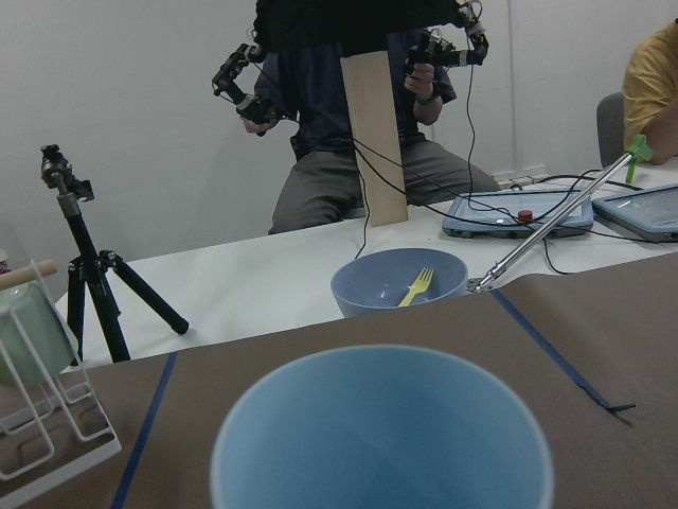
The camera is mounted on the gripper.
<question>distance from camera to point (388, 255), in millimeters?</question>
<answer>788</answer>
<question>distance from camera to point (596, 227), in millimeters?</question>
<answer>984</answer>
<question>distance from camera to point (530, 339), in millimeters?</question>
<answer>507</answer>
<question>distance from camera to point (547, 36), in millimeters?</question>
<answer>2362</answer>
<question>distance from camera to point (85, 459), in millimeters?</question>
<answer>434</answer>
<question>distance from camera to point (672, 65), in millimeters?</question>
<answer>1329</answer>
